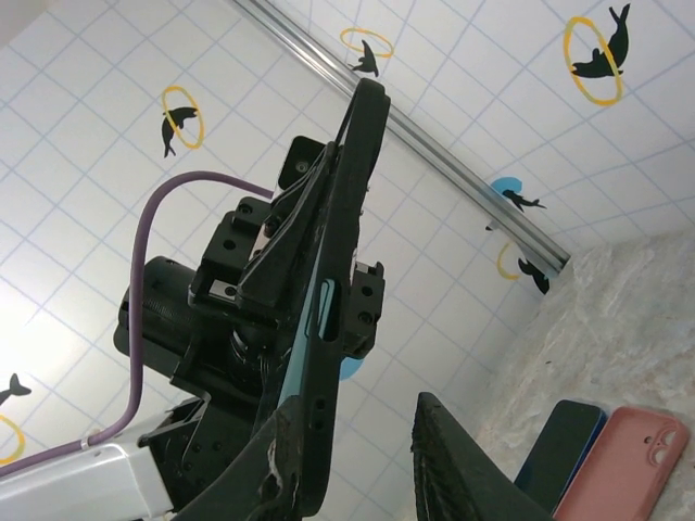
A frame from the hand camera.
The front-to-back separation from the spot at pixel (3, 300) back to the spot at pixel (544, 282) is 15.3 cm.
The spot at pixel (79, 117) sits 68.5 cm from the camera.
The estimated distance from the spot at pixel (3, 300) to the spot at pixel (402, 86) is 70.2 cm.
